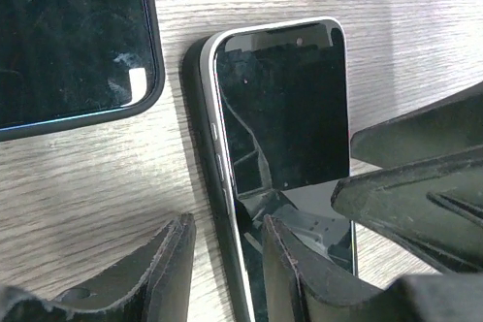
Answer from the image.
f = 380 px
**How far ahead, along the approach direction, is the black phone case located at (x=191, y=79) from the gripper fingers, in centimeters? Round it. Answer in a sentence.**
For the fingertips to be even with the black phone case located at (x=191, y=79), the arm must advance 4 cm.

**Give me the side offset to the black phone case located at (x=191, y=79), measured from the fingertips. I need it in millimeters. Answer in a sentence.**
The sideways correction needed to align the end effector with the black phone case located at (x=191, y=79) is 12 mm to the left.

